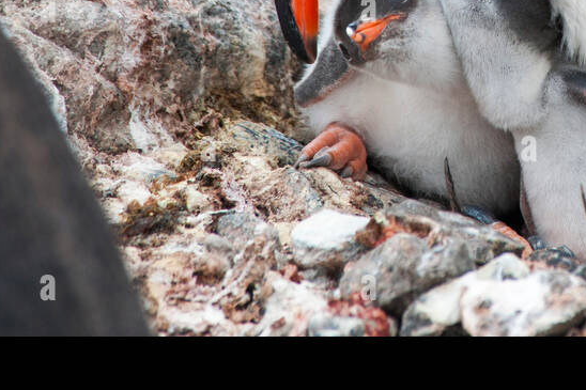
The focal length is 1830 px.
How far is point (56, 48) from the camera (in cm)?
88.9
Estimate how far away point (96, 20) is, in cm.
91.8
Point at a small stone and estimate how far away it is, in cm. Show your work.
Location: (405, 270)
Endpoints: (337, 289), (475, 250)
Apparent size = sqrt((475 - 337)^2 + (289 - 250)^2) = 143 px
Actual size: about 5.8 cm
Distance from the camera = focal length * actual size / apparent size = 1830 * 5.8 / 143 = 74.2 cm
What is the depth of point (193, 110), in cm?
96.0
